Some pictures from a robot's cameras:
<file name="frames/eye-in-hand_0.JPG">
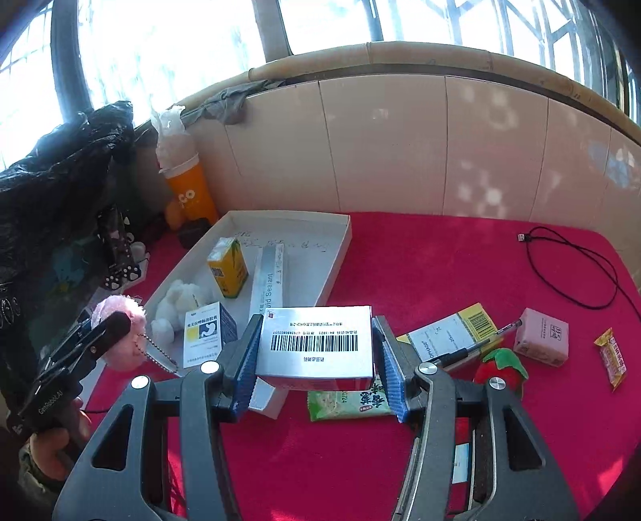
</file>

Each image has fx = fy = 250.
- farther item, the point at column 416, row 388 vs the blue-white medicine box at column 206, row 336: The blue-white medicine box at column 206, row 336
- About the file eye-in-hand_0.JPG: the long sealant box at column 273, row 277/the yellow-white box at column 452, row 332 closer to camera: The yellow-white box
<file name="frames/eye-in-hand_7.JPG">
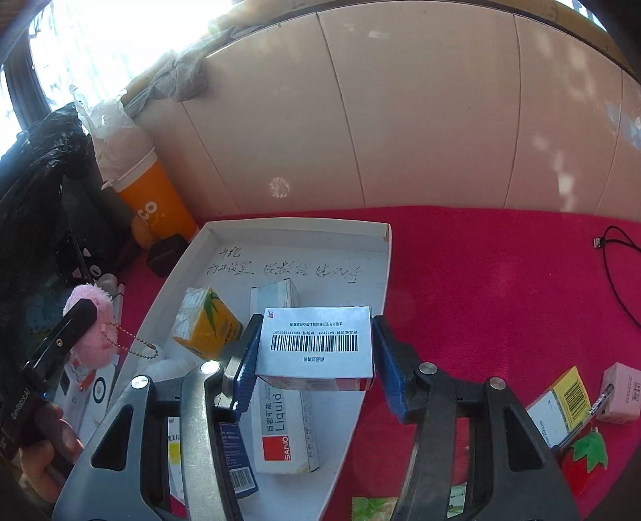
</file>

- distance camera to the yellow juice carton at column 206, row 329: 0.18 meters
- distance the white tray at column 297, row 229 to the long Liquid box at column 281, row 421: 0.20 meters
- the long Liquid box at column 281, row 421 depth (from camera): 0.15 meters
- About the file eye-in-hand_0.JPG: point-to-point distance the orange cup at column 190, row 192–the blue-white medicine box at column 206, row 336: 0.32 meters
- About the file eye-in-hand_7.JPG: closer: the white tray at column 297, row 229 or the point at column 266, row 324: The point at column 266, row 324
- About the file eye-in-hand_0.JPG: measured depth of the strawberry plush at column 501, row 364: 0.16 meters
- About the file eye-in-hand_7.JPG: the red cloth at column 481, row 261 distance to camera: 0.22 meters
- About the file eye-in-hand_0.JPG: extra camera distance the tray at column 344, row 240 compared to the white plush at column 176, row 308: 0.06 meters
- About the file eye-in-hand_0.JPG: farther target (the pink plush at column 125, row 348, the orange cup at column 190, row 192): The orange cup
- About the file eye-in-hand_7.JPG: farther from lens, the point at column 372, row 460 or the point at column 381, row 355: The point at column 372, row 460
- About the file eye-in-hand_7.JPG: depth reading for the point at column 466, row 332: 0.18 meters
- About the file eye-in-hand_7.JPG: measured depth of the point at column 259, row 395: 0.17 meters
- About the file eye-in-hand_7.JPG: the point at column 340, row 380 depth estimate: 0.09 meters
